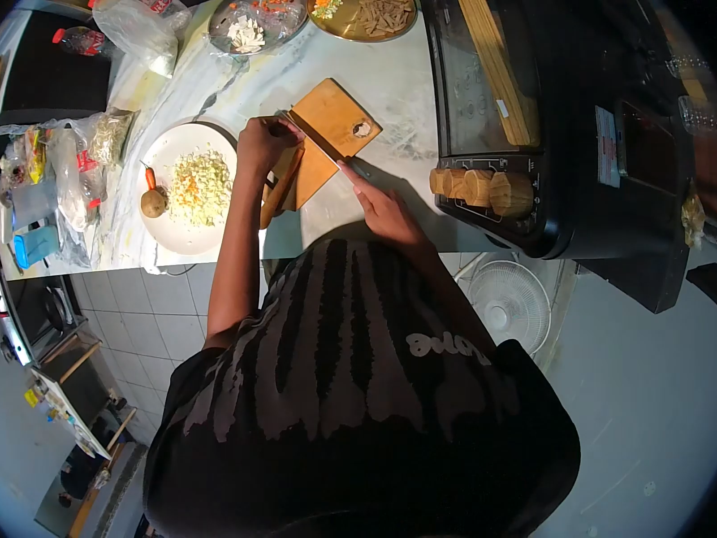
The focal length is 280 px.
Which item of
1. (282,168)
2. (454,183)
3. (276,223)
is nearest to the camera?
(454,183)

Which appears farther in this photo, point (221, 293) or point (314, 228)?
point (314, 228)

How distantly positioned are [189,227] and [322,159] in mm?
289

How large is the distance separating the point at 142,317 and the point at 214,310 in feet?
6.28

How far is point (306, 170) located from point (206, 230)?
226 mm

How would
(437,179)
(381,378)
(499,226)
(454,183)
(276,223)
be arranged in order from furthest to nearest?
(276,223) > (437,179) > (454,183) > (499,226) > (381,378)

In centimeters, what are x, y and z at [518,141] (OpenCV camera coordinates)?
(13.7, -10.8, 18.6)

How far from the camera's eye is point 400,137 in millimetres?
438

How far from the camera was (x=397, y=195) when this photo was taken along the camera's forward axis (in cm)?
40.3

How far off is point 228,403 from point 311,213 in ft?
1.21

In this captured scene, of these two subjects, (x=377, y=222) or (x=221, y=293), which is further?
(x=377, y=222)

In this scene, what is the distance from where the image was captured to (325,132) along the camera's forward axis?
1.374ft

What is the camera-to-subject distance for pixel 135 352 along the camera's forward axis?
5.567 feet

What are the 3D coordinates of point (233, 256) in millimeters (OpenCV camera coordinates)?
(-170, -18, 350)

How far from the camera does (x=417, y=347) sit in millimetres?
227

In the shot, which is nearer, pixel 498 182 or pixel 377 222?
pixel 498 182

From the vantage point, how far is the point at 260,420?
16.5 cm

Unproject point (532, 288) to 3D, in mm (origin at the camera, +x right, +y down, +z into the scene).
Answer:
(779, 80, 1056)

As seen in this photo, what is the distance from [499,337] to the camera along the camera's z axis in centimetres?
116.8

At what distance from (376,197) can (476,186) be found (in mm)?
173

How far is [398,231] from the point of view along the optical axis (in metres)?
0.40

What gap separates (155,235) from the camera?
0.46 meters

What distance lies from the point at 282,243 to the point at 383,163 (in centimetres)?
23.2
